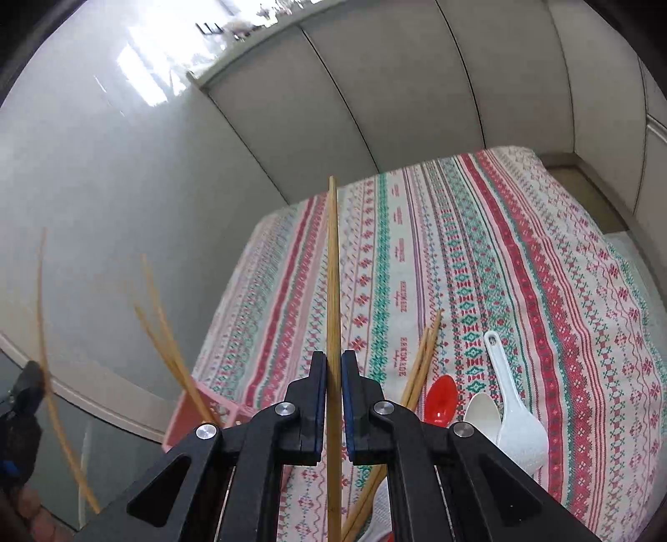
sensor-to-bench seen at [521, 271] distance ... 22 cm
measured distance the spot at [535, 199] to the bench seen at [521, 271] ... 13 cm
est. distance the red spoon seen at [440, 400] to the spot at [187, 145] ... 83 cm
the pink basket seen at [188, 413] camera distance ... 18 cm
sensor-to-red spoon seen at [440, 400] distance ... 18 cm
